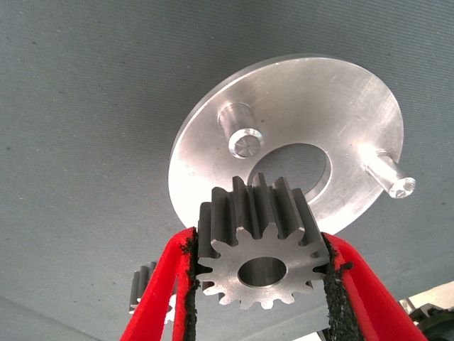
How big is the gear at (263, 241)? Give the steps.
Actual size ~ 3.7 cm
Edge pixels: (199, 239), (324, 243)
Size in the image = sqrt((324 - 199)**2 + (243 - 239)**2) = 125 px
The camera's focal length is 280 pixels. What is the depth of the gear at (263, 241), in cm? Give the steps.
Depth = focal length * actual size / size in the image = 280 * 3.7 / 125 = 8.3 cm
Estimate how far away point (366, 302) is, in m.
0.067
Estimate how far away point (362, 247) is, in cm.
22.7
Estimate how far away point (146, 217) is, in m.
0.166
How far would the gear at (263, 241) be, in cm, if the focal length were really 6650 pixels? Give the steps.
Depth = focal length * actual size / size in the image = 6650 * 3.7 / 125 = 196.8 cm
